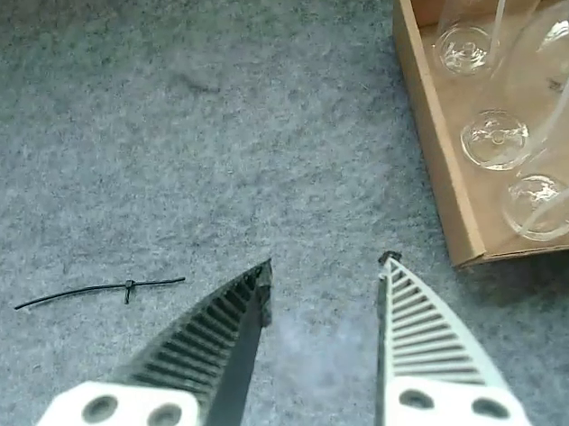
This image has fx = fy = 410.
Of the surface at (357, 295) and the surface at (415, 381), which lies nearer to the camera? the surface at (415, 381)
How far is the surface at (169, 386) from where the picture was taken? 8.4 cm
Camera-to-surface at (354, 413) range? 21.3 cm
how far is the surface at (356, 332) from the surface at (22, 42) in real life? 31.5 cm
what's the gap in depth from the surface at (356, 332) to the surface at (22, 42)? 8.2 cm
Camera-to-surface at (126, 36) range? 28.9 cm
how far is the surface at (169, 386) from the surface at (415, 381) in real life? 4.9 cm
